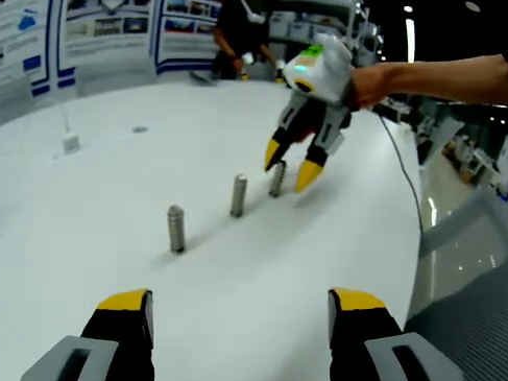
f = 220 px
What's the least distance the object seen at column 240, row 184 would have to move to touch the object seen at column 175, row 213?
8 cm
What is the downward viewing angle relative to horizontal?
35°
